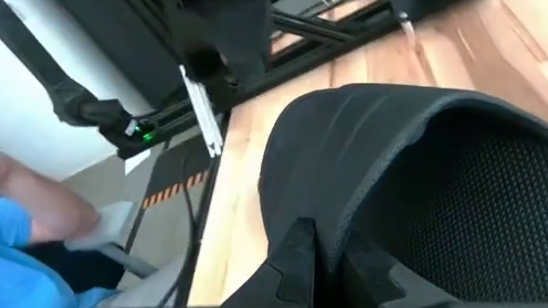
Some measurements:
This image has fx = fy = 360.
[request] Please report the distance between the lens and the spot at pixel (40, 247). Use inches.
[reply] 31.7 in
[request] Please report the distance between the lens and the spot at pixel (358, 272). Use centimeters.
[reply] 6.9 cm
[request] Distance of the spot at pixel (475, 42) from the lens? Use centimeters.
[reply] 39.8 cm
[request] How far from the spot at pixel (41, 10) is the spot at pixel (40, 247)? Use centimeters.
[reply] 206.5 cm
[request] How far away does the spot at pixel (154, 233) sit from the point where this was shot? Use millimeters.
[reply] 2011 mm
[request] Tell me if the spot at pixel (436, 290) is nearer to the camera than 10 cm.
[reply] Yes
